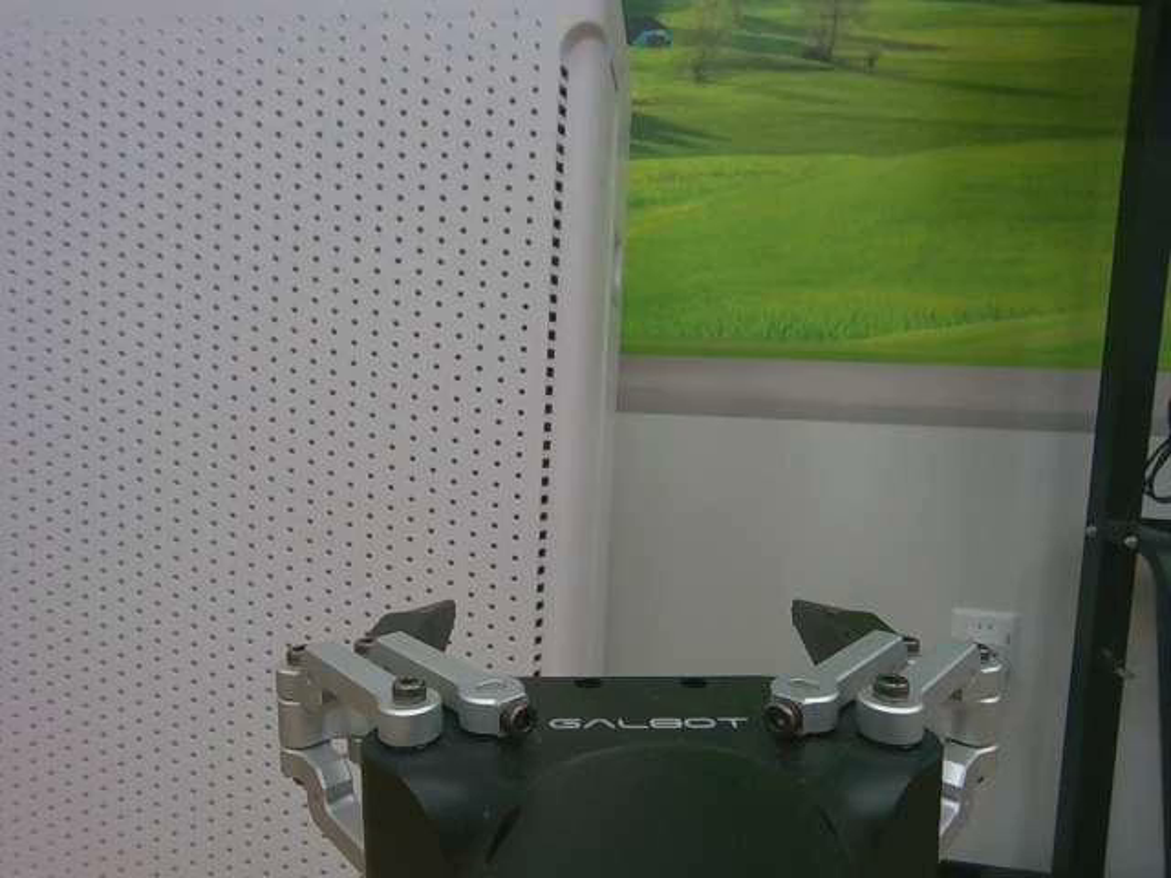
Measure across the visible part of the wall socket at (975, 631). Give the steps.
Actual size ≈ 8.1 cm
Edge pixels: (952, 629), (1014, 636)
Apparent size = √((1014 - 952)² + (636 - 629)²) = 62 px
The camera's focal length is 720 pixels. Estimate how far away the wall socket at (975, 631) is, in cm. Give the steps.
Distance = focal length × actual size / apparent size = 720 × 8.1 / 62 = 94.1 cm
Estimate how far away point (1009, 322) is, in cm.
96.7
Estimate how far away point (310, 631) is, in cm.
57.9
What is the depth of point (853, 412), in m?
1.01
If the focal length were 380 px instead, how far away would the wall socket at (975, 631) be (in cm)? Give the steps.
Distance = focal length × actual size / apparent size = 380 × 8.1 / 62 = 49.6 cm
